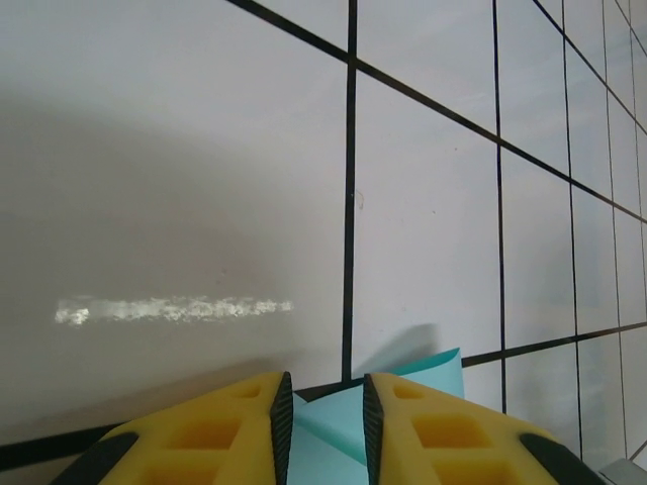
true distance the spot at pixel (434, 217) to the paper plane at (420, 373): 2.3 inches
true distance the spot at pixel (584, 302) to the spot at pixel (381, 114): 8.4 inches
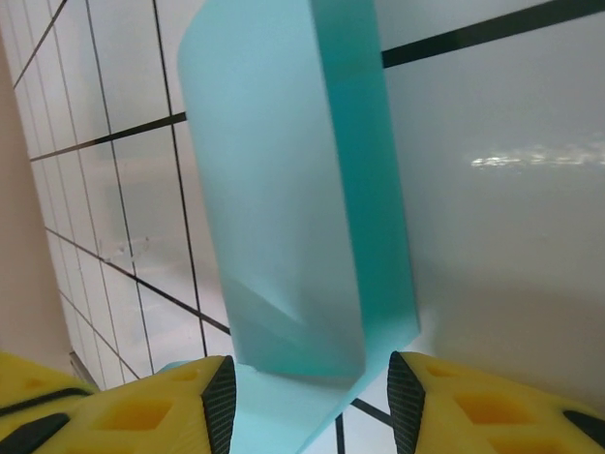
true distance the paper at (286, 210) to the spot at pixel (538, 131): 2.8 inches
true distance the spot at pixel (79, 226) to the spot at pixel (271, 316): 13.0 inches
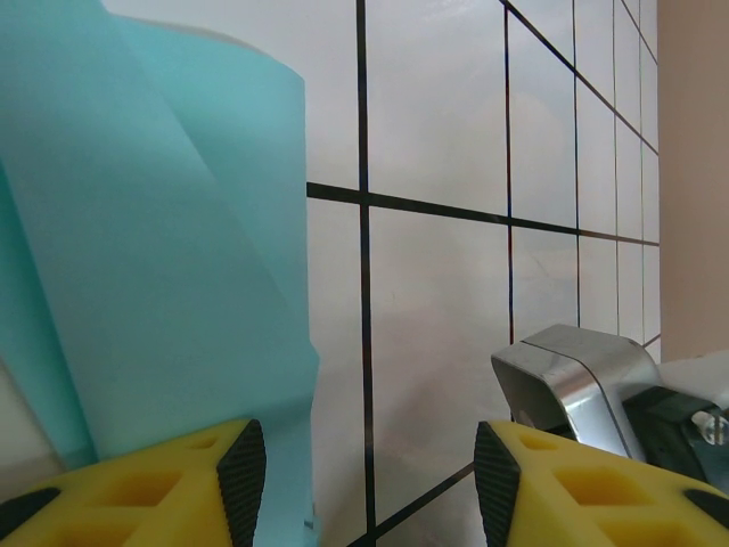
true distance the paper at (149, 228) to the spot at pixel (95, 226): 0.4 inches
true distance the spot at pixel (308, 149) to the spot at pixel (393, 381): 2.9 inches
